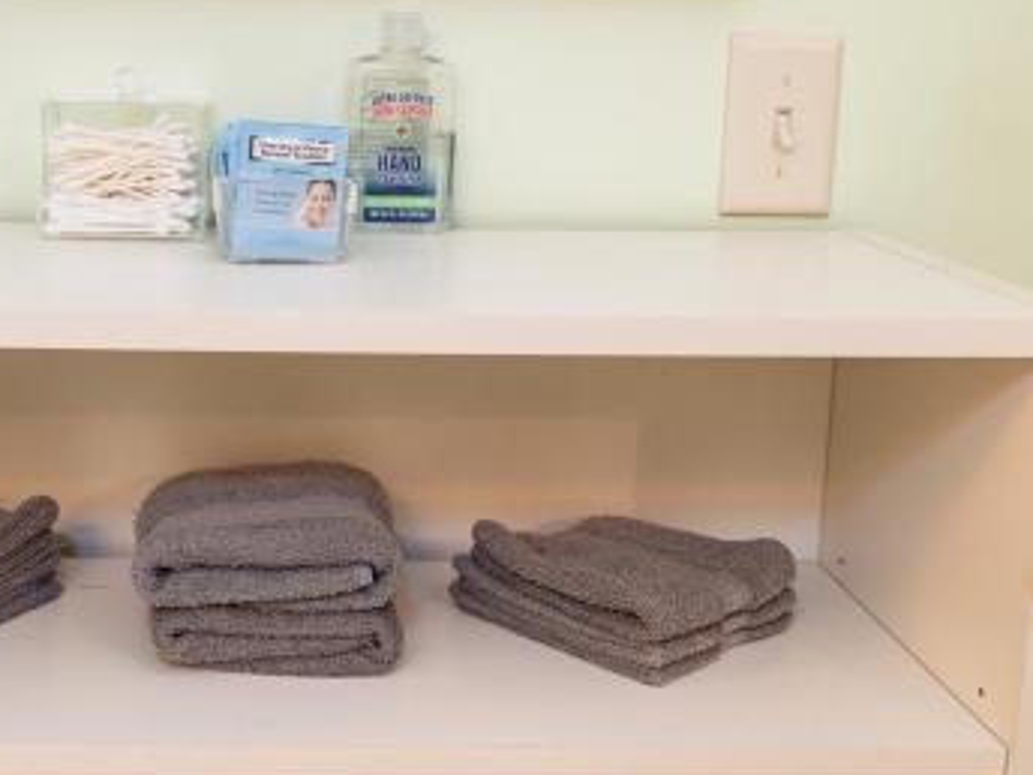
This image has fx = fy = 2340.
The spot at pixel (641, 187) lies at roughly 1.484m from the camera.
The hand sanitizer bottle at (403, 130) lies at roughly 1.437m from the camera.
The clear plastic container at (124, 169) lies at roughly 1.410m from the camera.
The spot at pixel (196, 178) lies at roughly 1.424m from the camera.
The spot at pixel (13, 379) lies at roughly 1.488m from the camera.
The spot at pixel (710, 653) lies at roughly 1.352m from the camera.
